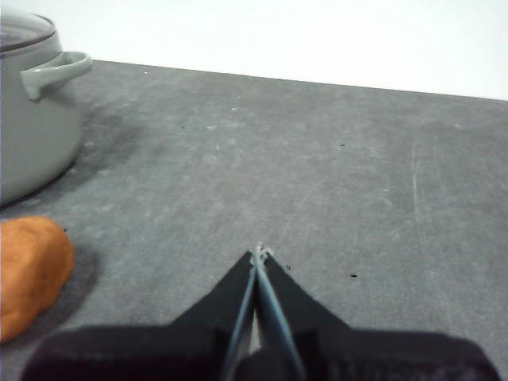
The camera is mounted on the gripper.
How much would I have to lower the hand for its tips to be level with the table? The tips are 11.9 cm up.
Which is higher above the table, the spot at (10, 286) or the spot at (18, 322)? The spot at (10, 286) is higher.
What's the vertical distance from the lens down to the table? The camera is at 21.4 cm.
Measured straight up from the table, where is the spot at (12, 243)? It's 5.5 cm up.
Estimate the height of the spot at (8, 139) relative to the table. Its height is 7.2 cm.
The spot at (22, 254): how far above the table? It's 5.4 cm up.
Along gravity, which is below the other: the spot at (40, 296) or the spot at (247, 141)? It's the spot at (247, 141).
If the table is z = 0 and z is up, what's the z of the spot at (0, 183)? It's 3.8 cm up.
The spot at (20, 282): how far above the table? It's 4.5 cm up.
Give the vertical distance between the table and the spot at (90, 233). It's 0.0 cm up.
